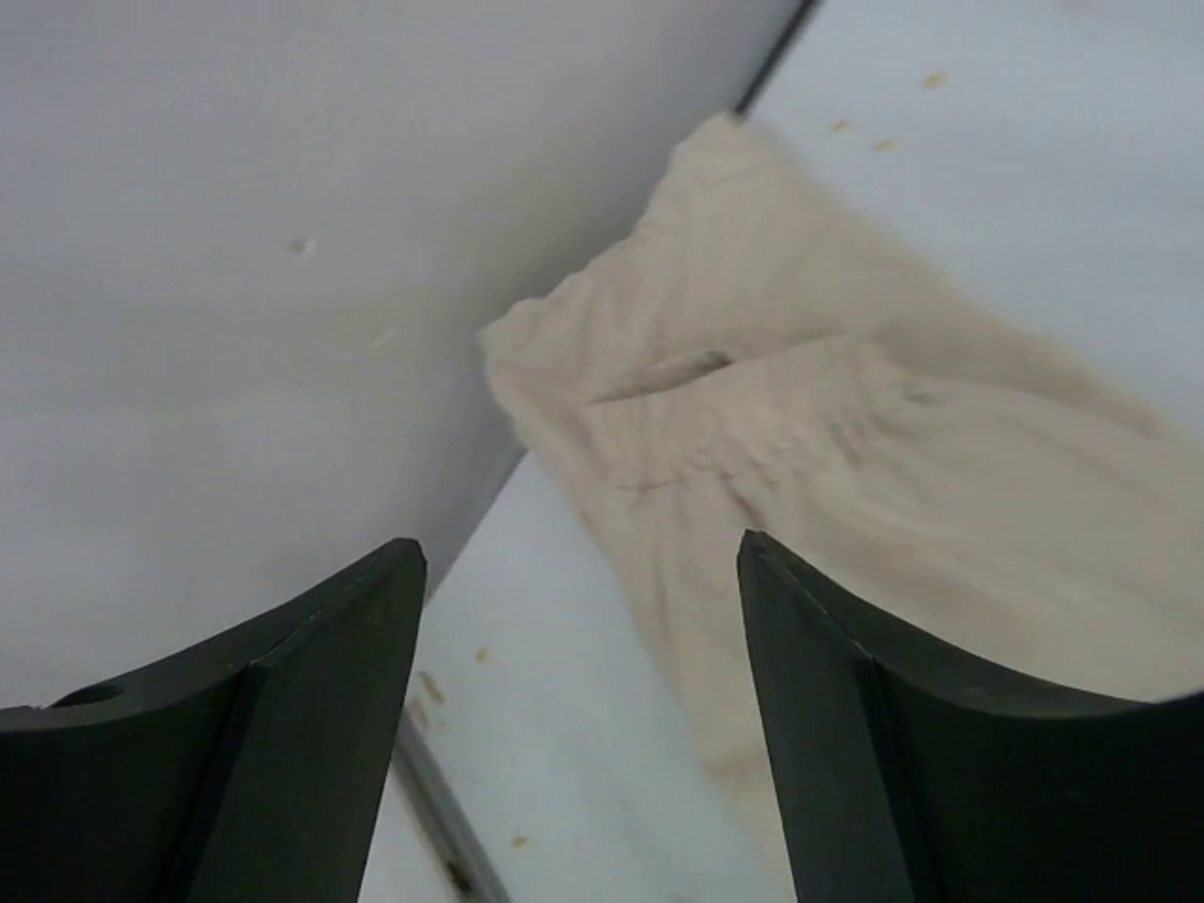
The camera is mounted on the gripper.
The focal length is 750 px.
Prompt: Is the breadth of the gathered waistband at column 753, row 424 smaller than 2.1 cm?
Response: no

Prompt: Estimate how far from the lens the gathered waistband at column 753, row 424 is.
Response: Somewhere near 31.4 cm.

